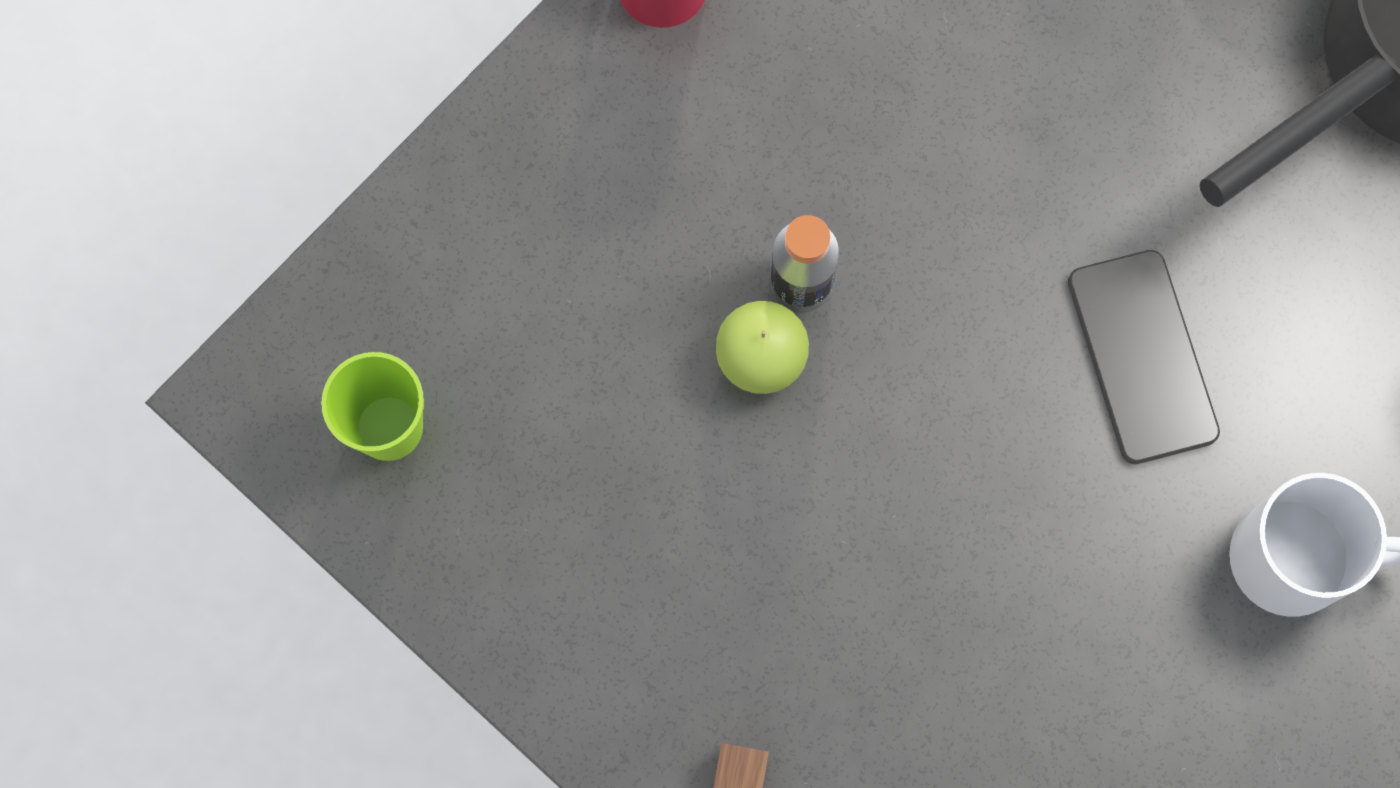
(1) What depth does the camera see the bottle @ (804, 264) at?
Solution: 1.50 m
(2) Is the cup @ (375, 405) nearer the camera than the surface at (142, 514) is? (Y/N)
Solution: Y
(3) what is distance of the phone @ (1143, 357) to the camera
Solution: 1.57 m
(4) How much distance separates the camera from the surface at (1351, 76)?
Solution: 1.52 m
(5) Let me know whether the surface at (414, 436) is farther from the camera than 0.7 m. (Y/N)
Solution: Y
